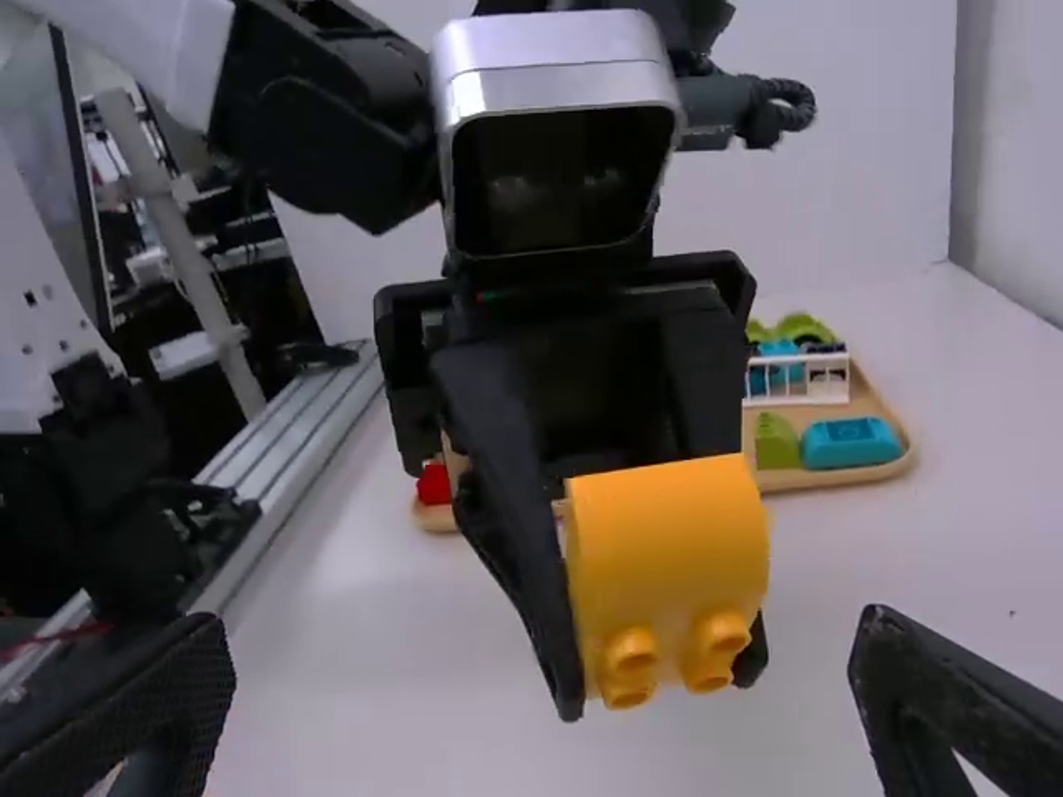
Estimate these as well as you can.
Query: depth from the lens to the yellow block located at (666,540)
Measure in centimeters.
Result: Estimated at 11.1 cm.
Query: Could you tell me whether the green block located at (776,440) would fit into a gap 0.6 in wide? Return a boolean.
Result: false
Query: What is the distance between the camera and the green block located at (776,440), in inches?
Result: I'd say 18.5 in.
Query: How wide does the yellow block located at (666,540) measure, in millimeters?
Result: Looks like 35 mm.
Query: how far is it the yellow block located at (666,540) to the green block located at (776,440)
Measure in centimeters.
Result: About 39.1 cm.
